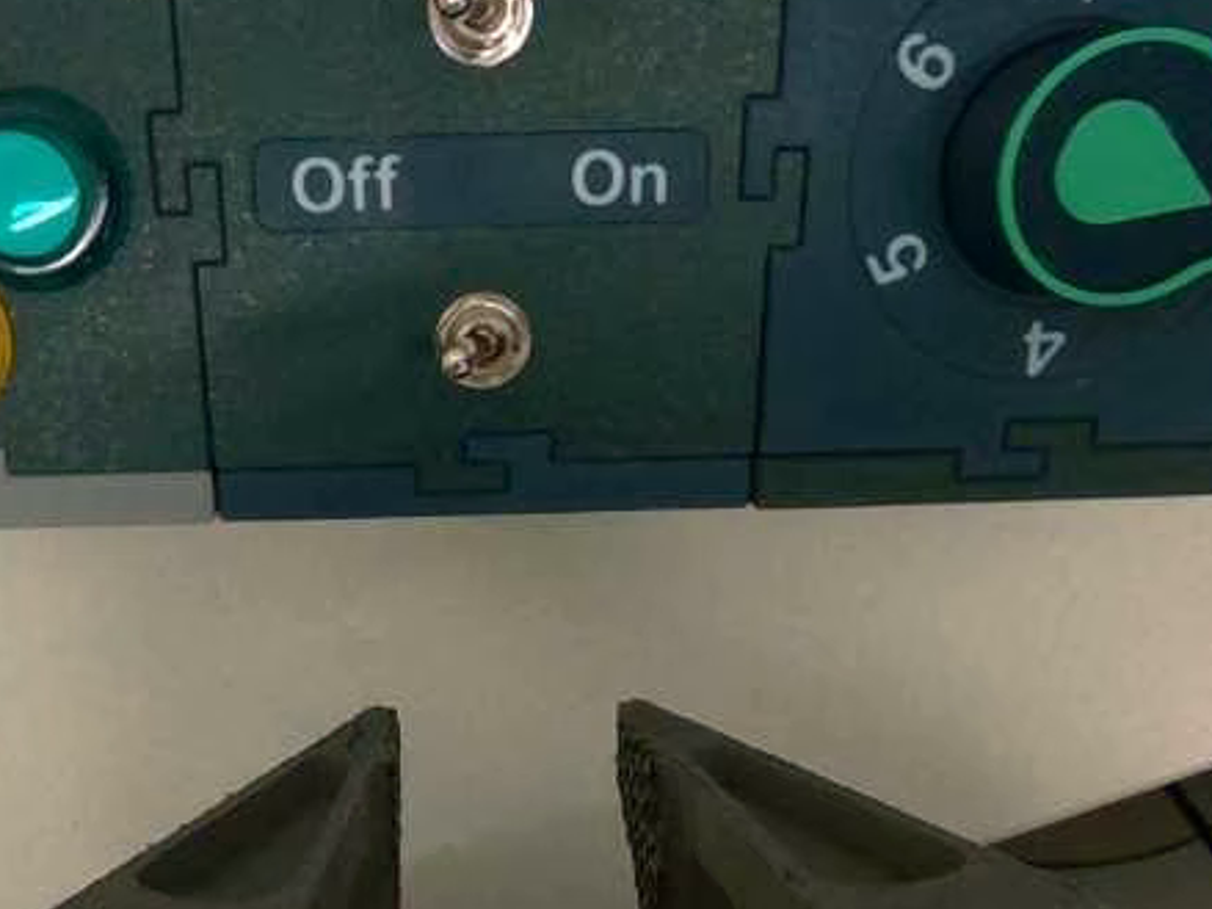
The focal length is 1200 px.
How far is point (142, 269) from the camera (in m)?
0.206
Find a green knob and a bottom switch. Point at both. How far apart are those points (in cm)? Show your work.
Green knob: at (1144, 175), depth ≈ 18.2 cm
Bottom switch: at (479, 338), depth ≈ 20.9 cm
Difference across the image ≈ 10.3 cm
Depth difference = 20.9 - 18.2 = 2.7 cm
Distance = sqrt(difference across the image^2 + depth difference^2) = sqrt(10.3^2 + 2.7^2) = 10.6 cm
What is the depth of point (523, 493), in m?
0.221
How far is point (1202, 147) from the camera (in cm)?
18.1
